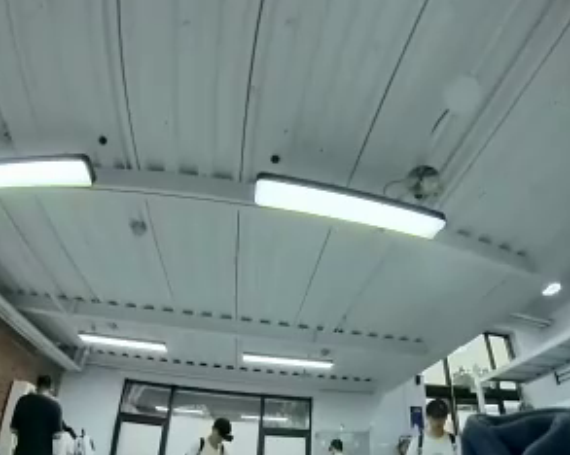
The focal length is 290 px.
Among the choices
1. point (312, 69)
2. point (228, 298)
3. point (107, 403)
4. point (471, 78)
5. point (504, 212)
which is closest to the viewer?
point (471, 78)

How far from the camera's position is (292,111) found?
1.816 m

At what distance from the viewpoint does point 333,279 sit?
284.8 cm

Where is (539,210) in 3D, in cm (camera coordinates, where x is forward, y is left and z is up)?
(195.7, -202.2, 29.0)

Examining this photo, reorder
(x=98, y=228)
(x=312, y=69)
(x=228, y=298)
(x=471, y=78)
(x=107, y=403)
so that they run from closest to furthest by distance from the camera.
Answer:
(x=471, y=78) → (x=312, y=69) → (x=98, y=228) → (x=228, y=298) → (x=107, y=403)

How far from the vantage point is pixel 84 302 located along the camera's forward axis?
3402 millimetres

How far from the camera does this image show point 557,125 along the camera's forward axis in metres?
1.509

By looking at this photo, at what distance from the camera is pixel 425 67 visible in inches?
60.12

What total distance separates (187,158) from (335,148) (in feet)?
3.201

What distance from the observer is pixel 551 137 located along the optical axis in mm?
1569

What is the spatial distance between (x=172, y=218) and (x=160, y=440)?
12.668 feet

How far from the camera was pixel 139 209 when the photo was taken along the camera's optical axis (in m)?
2.406

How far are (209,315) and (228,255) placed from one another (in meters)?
1.190

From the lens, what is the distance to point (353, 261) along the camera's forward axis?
104.69 inches

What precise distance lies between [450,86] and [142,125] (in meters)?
1.751

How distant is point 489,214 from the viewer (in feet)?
6.844

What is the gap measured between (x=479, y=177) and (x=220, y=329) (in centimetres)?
309.5

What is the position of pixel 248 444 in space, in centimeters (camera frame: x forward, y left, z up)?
(388.6, 71.7, -344.2)

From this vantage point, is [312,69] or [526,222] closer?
[312,69]

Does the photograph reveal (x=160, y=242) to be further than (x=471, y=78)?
Yes

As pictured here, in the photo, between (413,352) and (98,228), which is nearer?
(98,228)

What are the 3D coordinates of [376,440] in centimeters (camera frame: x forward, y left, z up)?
(397.9, -156.7, -362.3)

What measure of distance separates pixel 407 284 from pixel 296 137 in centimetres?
183.4
